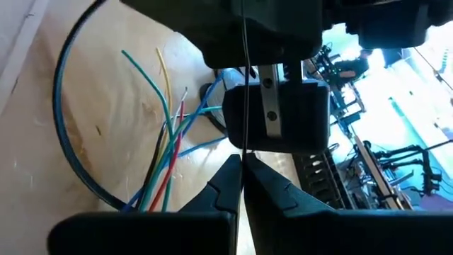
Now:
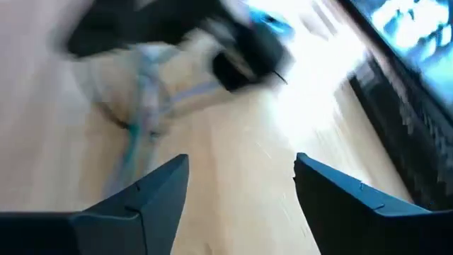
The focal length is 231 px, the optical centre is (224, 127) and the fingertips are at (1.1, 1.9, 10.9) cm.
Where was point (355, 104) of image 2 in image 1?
[294, 172]
